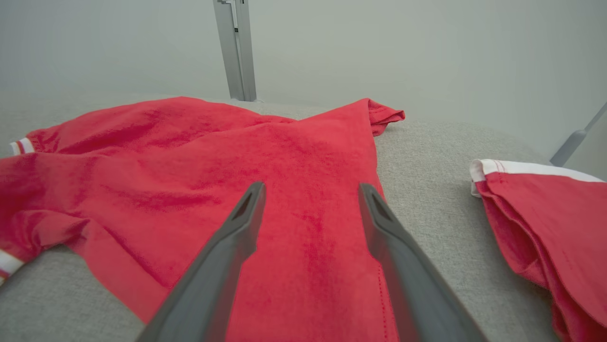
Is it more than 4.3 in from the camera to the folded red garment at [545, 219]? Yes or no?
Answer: yes
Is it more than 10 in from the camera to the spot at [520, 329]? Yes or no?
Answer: no
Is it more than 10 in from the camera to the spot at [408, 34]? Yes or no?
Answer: yes
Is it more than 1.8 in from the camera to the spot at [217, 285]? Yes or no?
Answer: yes
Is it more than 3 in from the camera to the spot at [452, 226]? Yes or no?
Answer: yes
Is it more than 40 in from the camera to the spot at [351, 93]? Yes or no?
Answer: no
